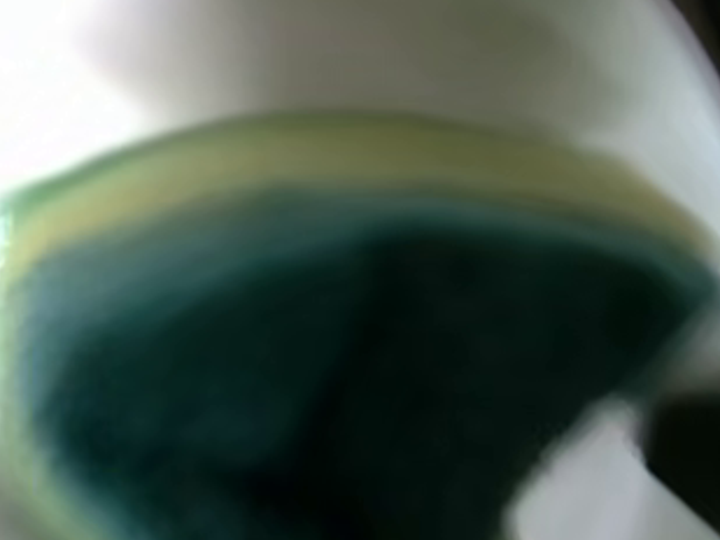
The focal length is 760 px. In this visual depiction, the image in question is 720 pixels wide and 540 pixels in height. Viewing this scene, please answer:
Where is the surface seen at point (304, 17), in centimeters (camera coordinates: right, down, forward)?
(-0.5, -2.5, 7.8)

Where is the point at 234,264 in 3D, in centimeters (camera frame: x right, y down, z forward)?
(-1.3, 0.0, 8.0)

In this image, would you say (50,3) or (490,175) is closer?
(50,3)

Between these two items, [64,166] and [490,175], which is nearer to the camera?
[64,166]

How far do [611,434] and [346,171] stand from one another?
69 millimetres

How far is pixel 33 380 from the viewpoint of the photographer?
7.5 centimetres

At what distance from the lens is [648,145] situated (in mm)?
109

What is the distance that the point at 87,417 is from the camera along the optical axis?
78 millimetres

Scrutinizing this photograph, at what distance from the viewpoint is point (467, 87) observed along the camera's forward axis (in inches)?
3.55

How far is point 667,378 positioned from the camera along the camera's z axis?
11.6 centimetres

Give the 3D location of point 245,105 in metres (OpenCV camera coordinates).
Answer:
(-0.011, -0.016, 0.078)

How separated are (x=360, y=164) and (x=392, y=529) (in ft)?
0.135

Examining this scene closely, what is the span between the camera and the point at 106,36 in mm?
70

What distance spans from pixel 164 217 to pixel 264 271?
1.2cm

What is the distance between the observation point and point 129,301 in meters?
0.077

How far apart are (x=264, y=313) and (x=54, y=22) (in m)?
0.033

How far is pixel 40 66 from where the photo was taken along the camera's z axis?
69 millimetres

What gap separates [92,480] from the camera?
8.0 cm

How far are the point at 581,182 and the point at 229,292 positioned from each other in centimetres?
5.1
